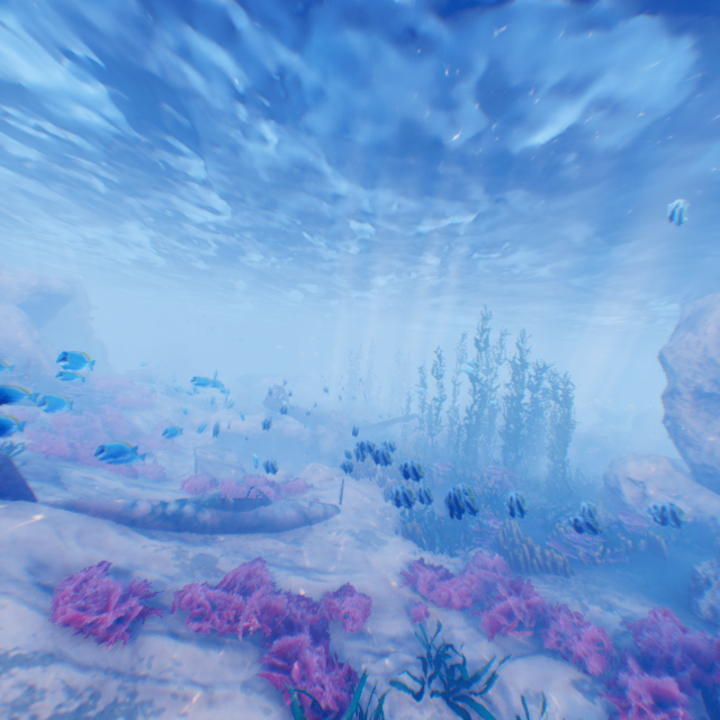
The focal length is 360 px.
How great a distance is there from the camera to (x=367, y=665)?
6539 millimetres

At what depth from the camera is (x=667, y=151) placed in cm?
1061

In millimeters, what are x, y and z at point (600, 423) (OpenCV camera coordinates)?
(25854, 6842, 38750)

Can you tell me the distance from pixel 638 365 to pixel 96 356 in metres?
88.4

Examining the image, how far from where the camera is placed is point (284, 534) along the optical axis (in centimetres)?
1105

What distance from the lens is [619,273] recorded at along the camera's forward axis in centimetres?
2138

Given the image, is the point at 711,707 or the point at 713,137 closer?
the point at 711,707

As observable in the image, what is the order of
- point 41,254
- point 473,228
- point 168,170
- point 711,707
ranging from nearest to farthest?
point 711,707, point 168,170, point 473,228, point 41,254

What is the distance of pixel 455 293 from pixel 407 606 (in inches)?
1036

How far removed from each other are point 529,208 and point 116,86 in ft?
49.2

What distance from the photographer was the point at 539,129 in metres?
10.4

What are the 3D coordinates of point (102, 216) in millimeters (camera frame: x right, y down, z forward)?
(-15933, -8890, 22312)

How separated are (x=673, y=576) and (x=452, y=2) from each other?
14.1 metres

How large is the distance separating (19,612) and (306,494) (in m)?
9.73

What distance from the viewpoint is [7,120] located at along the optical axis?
1319 centimetres

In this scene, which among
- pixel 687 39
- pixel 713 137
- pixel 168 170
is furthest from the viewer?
pixel 168 170

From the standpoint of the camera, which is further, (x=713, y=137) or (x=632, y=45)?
(x=713, y=137)

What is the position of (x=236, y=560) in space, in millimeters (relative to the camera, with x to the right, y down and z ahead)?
(-3029, 4938, 8852)

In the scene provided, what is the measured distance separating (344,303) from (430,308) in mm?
9972

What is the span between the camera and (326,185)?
15039 mm

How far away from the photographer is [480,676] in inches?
256

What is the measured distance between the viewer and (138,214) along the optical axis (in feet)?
69.4

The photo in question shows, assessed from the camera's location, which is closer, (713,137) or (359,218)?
(713,137)
